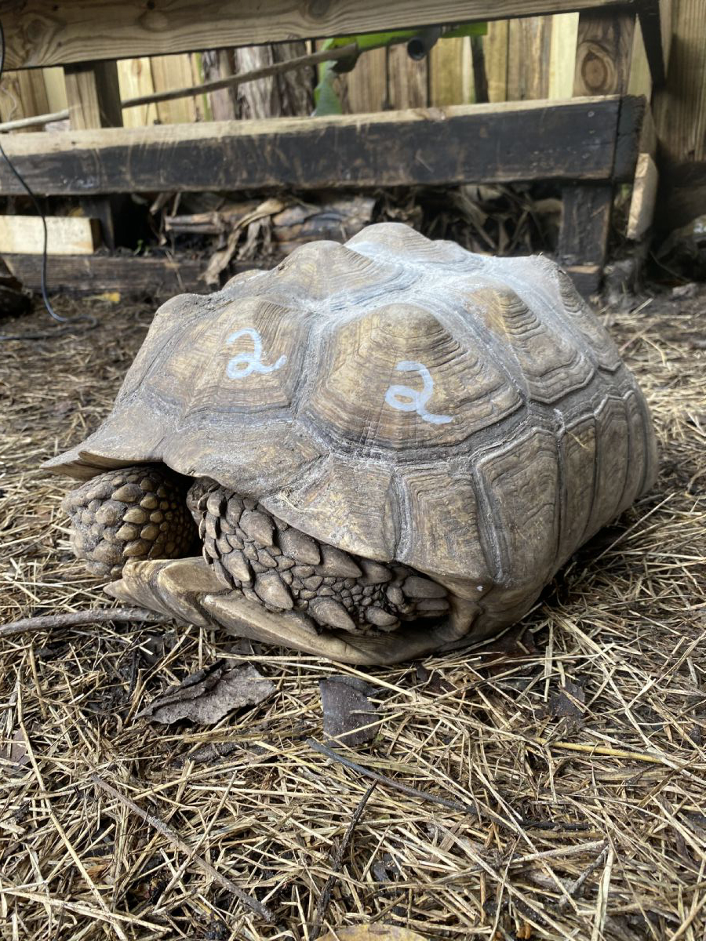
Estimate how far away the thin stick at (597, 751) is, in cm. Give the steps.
Edge pixels: (529, 740), (681, 766)
Real size ≈ 9.5 cm
Size in pixels = √((681 - 529)² + (766 - 740)²) = 154 px
Focal length ≈ 740 px
Depth = focal length × real size / size in pixels = 740 × 9.5 / 154 = 45.6 cm
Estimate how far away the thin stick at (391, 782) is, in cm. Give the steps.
Edge pixels: (306, 741), (477, 815)
Real size ≈ 11.0 cm
Size in pixels = √((477 - 306)² + (815 - 741)²) = 186 px
Depth = focal length × real size / size in pixels = 740 × 11.0 / 186 = 43.8 cm
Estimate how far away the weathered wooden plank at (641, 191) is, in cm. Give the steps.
Edge pixels: (649, 154), (635, 241)
Real size ≈ 14.6 cm
Size in pixels = √((649 - 635)² + (241 - 154)²) = 88 px
Depth = focal length × real size / size in pixels = 740 × 14.6 / 88 = 122.8 cm
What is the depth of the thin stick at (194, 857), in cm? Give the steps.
Edge pixels: (94, 774), (274, 921)
Real size ≈ 12.7 cm
Size in pixels = √((274 - 94)² + (921 - 774)²) = 232 px
Depth = focal length × real size / size in pixels = 740 × 12.7 / 232 = 40.5 cm
